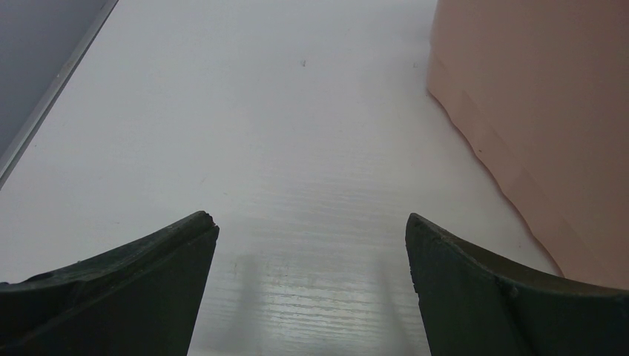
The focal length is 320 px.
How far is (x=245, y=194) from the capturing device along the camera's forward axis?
21.0cm

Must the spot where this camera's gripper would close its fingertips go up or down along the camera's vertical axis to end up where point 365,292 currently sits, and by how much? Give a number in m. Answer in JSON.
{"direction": "down", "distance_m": 0.045}

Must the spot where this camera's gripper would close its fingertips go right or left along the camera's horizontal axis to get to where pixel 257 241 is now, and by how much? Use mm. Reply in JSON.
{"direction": "left", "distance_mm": 33}

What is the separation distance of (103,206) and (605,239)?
0.273 metres

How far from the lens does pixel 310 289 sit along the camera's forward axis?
0.589ft

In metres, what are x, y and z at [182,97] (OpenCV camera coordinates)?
(-0.107, -0.067, 0.253)

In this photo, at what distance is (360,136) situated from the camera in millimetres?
232

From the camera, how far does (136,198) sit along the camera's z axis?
208 millimetres

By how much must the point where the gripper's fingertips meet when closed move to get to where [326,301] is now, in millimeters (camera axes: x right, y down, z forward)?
(9, 49, 27)

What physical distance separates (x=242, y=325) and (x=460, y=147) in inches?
7.14

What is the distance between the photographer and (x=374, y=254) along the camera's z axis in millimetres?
189

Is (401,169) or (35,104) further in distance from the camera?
(35,104)

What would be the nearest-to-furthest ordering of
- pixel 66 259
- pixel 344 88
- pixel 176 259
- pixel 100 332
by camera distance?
pixel 100 332 → pixel 176 259 → pixel 66 259 → pixel 344 88

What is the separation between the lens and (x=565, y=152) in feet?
0.477

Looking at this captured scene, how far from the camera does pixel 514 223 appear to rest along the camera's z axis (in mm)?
196

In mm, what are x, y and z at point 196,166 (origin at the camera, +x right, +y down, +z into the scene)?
(-84, -11, 221)

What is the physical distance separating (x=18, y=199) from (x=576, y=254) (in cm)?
33.3

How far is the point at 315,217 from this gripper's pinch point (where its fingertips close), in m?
0.052

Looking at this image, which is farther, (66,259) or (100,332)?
(66,259)

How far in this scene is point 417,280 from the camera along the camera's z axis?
131 millimetres

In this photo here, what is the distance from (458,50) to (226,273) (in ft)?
0.630

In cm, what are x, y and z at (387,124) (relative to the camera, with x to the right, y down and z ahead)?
(5.0, -4.2, 23.7)

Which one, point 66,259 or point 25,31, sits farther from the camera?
point 25,31

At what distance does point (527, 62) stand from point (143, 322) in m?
0.183

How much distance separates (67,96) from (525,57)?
31.7cm

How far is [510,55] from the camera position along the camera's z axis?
156mm

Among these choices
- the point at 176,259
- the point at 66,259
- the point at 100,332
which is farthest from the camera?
the point at 66,259
